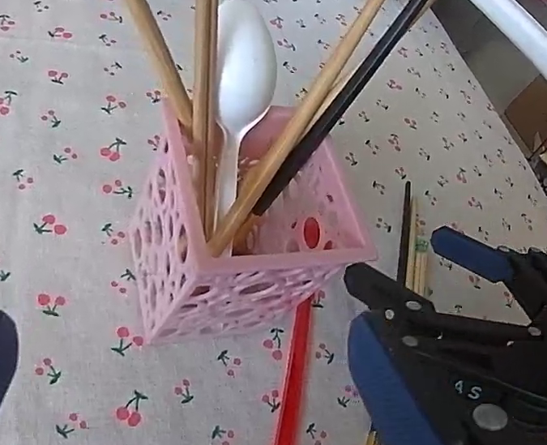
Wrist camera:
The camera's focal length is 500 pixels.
<question>I'd like to know which is nearer the camera: pixel (x=327, y=181) or pixel (x=42, y=134).</question>
<answer>pixel (x=327, y=181)</answer>
<question>Report the depth value at pixel (x=25, y=119). (in mm)</question>
<answer>about 268 mm</answer>
<question>Distance from pixel (x=177, y=50) to pixel (x=327, y=181)? (in mm)</question>
<answer>about 198 mm</answer>
<question>Could you estimate how far pixel (x=215, y=232) is from the camera? (in mm)</question>
<answer>about 222 mm</answer>
<question>Compute the depth of pixel (x=310, y=443) in camera coordinates. (in mm)</question>
<answer>about 250 mm</answer>
<question>What distance separates pixel (x=19, y=79) from the camera? (in mm)</question>
<answer>about 278 mm</answer>
<question>Find the depth of pixel (x=177, y=50). (in mm)</question>
<answer>about 351 mm</answer>
